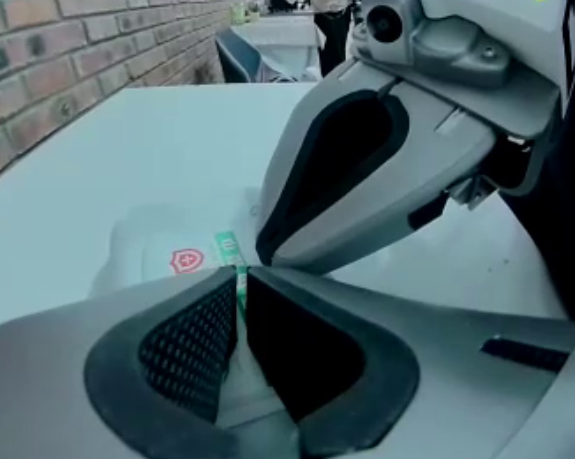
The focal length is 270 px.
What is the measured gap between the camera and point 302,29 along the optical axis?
144.7 cm

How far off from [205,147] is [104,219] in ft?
0.510

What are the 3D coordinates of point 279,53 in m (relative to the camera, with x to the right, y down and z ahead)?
(-0.019, -1.203, 1.584)

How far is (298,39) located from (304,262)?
6.157 feet

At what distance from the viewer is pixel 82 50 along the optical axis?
33.2 cm

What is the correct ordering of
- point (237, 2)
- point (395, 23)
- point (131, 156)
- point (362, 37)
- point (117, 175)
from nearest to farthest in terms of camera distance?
point (395, 23)
point (362, 37)
point (117, 175)
point (131, 156)
point (237, 2)

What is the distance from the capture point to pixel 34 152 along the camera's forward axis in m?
0.289

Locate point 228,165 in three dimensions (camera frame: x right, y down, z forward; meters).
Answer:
(-0.067, -0.072, 0.295)

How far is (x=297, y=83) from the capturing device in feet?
1.658

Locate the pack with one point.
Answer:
(173,256)

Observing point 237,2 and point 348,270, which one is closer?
point 348,270

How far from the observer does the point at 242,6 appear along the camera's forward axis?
1.605 meters

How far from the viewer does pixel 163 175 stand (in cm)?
27.6

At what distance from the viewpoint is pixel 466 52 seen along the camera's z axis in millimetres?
79

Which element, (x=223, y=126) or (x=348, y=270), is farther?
(x=223, y=126)

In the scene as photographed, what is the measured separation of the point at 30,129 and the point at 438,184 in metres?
0.497

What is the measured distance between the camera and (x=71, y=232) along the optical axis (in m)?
0.208

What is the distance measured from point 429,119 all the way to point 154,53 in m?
0.822
